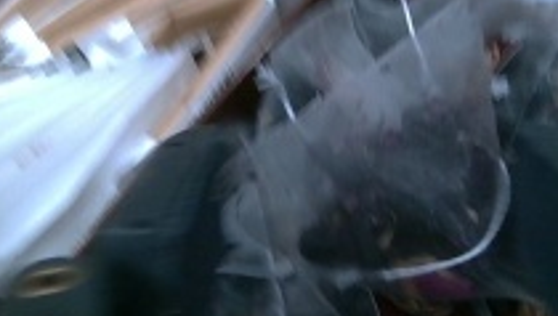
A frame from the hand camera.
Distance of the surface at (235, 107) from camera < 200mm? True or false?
True

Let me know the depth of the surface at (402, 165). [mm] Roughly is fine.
Roughly 109mm

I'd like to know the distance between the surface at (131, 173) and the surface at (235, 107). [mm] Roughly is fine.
Roughly 26mm

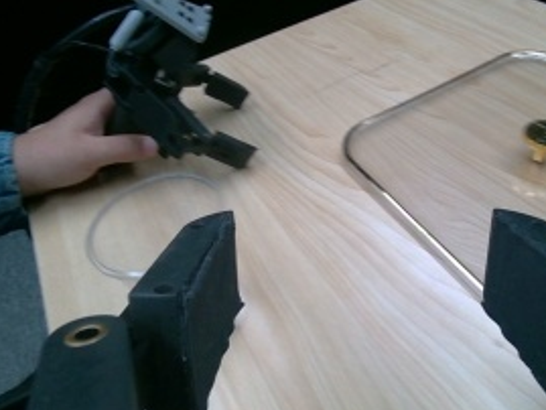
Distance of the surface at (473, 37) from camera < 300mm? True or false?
False

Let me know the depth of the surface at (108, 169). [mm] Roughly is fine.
Roughly 432mm

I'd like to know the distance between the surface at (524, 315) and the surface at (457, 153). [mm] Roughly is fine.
Roughly 300mm

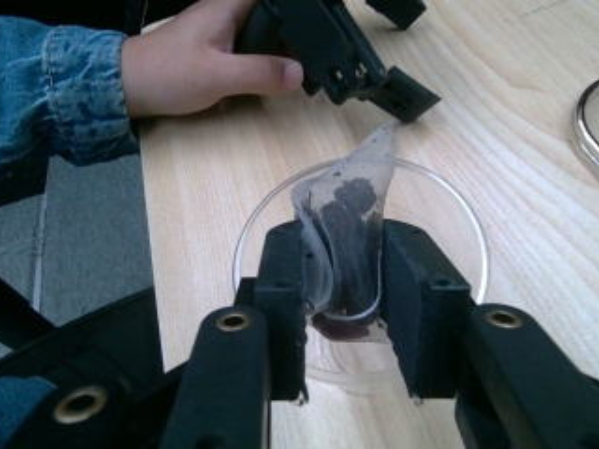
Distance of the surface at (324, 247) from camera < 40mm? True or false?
False

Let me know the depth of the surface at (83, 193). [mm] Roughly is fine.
Roughly 1182mm

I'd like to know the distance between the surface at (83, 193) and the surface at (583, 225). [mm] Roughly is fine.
Roughly 1248mm

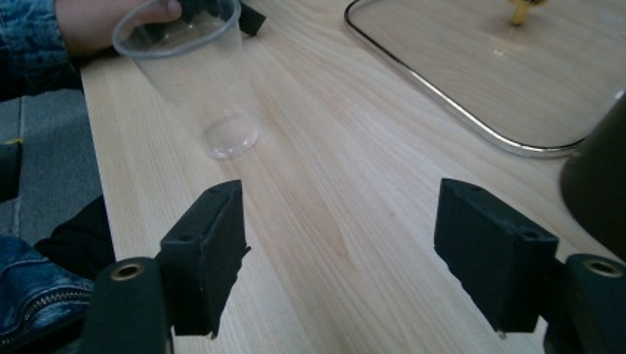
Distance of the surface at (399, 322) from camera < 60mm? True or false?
False

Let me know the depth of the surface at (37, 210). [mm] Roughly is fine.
Roughly 1065mm

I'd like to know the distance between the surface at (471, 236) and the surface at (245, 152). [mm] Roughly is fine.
Roughly 182mm

